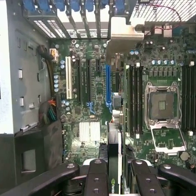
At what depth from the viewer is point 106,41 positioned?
13.30 inches

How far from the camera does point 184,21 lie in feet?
0.971

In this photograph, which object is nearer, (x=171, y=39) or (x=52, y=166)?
(x=52, y=166)

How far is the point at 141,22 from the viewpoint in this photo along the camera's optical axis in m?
0.113

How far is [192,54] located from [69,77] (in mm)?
265

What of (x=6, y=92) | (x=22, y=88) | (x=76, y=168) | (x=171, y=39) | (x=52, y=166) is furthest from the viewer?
(x=171, y=39)

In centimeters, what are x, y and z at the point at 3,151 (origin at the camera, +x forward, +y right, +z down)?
(20.6, -11.8, 6.7)

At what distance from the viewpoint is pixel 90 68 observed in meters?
0.340

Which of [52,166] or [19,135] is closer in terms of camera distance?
[19,135]

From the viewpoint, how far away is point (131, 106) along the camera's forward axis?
339mm

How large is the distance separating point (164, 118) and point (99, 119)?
140 millimetres

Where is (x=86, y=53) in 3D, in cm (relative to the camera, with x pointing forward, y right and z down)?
(34.1, -2.3, -9.4)

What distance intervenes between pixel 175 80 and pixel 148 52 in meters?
0.083

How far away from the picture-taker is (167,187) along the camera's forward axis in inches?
3.56

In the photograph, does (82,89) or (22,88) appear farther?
(82,89)

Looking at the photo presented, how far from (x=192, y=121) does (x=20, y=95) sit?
33.7 cm

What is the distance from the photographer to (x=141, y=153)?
13.67 inches

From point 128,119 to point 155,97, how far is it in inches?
2.89

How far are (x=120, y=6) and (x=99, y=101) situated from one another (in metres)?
0.186

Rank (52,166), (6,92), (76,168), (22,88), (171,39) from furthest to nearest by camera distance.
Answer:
(171,39) > (52,166) > (22,88) > (6,92) > (76,168)

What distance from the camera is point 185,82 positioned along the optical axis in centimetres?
33.4

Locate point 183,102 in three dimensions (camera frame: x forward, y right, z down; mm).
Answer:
(336, 184, 9)

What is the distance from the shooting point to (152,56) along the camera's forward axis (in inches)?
13.22
